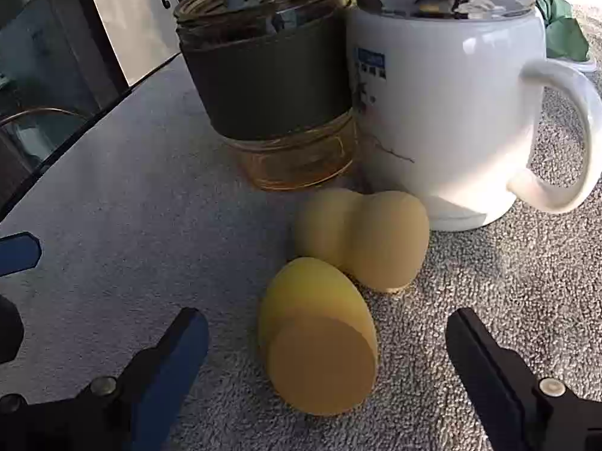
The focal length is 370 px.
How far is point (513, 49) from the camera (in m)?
0.104
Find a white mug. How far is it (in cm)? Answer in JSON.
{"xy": [448, 97], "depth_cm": 11.7}
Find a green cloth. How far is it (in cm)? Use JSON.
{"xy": [565, 38], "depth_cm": 23.0}
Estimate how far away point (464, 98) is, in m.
0.116
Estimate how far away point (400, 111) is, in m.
0.130
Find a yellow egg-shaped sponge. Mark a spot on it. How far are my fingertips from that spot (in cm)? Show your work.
Where the fingertips would meet: pixel (328, 316), depth ≈ 12.9 cm
Yellow egg-shaped sponge: pixel (315, 330), depth ≈ 10.3 cm
Ahead = object depth - fingertip depth = 10.3 - 12.9 = -2.6 cm
Right of the fingertips ≈ -0.4 cm
Down from the fingertips ≈ -0.3 cm
Distance = √(ahead² + right² + down²) = √((-2.6)² + (-0.4)² + (-0.3)²) = 2.6 cm
